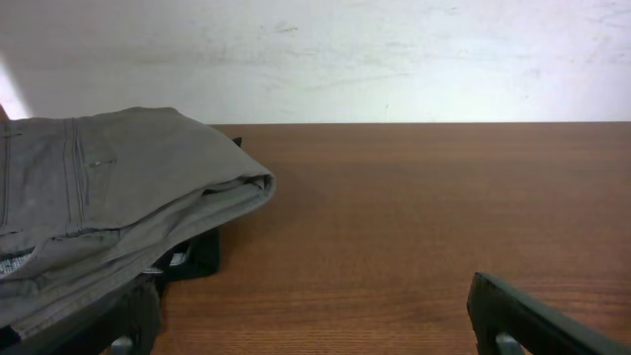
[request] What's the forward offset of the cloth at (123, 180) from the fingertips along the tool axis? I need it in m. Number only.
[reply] 0.201
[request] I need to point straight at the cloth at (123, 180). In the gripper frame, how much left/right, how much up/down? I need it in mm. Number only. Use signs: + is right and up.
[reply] -184, -64
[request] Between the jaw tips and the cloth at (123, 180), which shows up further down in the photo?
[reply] the jaw tips
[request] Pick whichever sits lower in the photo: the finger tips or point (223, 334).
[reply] point (223, 334)
